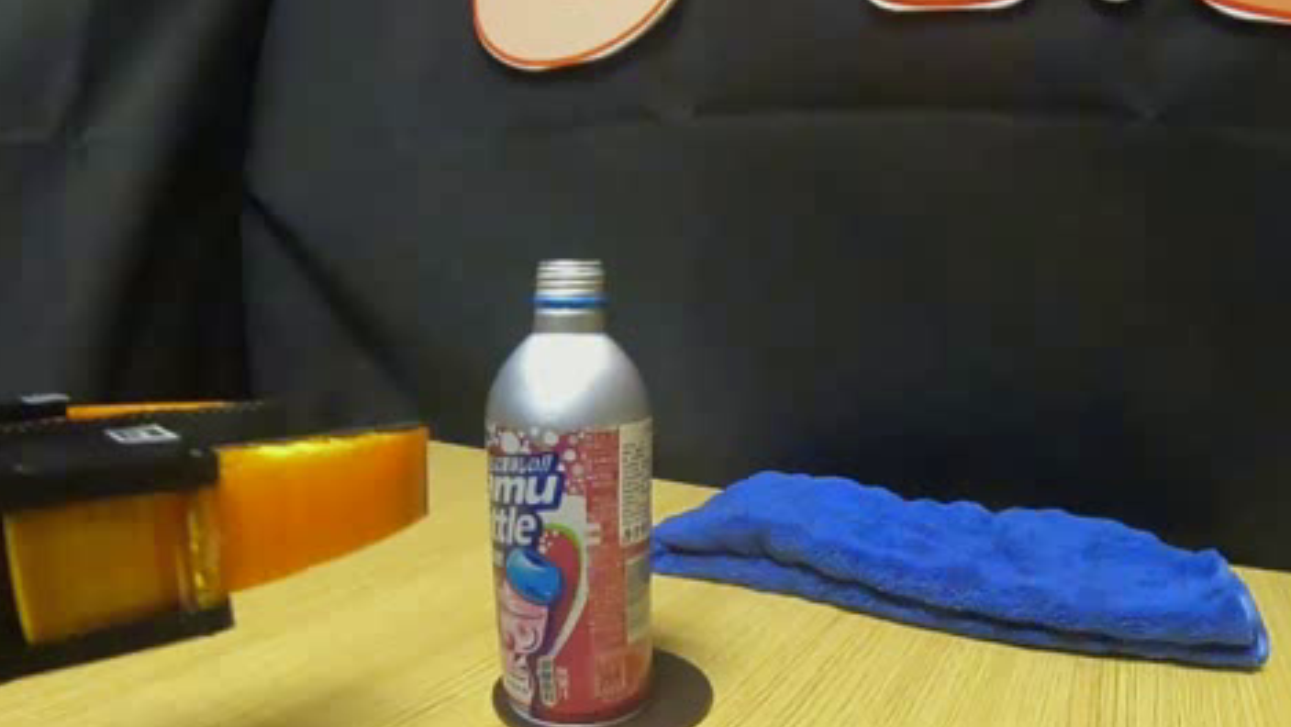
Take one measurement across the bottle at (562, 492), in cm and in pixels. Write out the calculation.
Actual size ≈ 5.9 cm
Edge pixels: (488, 492), (648, 492)
Size in the image = 648 - 488 = 160 px
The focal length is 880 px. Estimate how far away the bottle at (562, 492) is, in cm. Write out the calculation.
Distance from the camera = focal length × actual size / size in the image = 880 × 5.9 / 160 = 32.5 cm
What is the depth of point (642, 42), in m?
0.604
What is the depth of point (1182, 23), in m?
0.416
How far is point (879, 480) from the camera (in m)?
0.622
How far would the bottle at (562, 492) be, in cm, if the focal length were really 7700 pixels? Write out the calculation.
Distance from the camera = focal length × actual size / size in the image = 7700 × 5.9 / 160 = 283.9 cm
